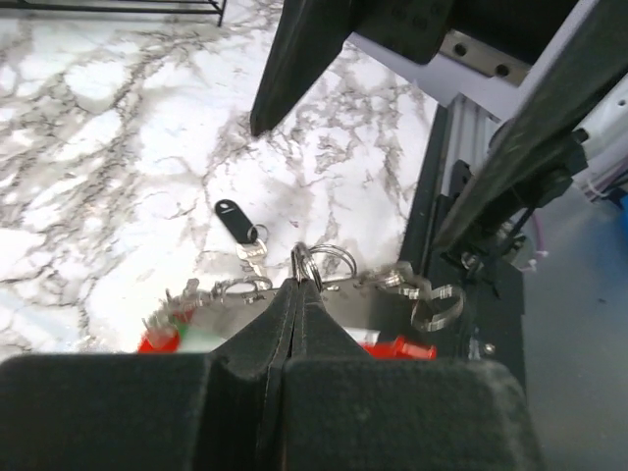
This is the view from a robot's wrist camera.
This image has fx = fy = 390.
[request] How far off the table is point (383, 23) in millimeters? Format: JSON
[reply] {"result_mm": 202}
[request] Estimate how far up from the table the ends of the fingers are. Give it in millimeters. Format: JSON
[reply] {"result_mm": 138}
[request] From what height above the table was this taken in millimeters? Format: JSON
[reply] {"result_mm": 260}
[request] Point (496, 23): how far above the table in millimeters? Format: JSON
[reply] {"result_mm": 225}
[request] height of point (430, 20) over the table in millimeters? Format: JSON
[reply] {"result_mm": 214}
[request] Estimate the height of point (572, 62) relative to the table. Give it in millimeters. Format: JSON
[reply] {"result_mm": 239}
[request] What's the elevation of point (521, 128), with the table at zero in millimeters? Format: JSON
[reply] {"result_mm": 220}
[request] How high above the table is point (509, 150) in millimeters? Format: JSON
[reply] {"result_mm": 214}
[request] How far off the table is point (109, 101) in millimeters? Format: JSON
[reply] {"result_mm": 0}
